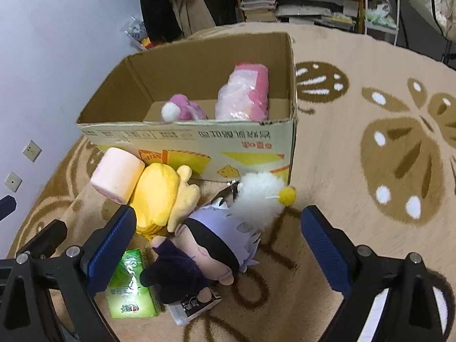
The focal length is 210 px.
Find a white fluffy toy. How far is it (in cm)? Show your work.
Position in the image: (258, 196)
Edge pixels: (239, 221), (279, 177)
Size in pixels = √((279 - 239)² + (221 - 177)²) = 59 px
True size ≈ 5.4 cm
Distance = focal length × true size / size in pixels = 210 × 5.4 / 59 = 19.2 cm
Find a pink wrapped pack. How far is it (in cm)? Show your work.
Position in the image: (245, 91)
Edge pixels: (218, 91), (268, 92)
Size in pixels = √((268 - 218)² + (92 - 91)²) = 50 px
True size ≈ 5.8 cm
Distance = focal length × true size / size in pixels = 210 × 5.8 / 50 = 24.4 cm
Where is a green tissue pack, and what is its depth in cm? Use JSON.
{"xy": [130, 288], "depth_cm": 15.6}
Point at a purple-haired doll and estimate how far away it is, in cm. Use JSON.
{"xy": [206, 249], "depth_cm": 15.6}
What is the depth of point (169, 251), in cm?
15.5
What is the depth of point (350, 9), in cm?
75.9
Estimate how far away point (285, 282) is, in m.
0.161
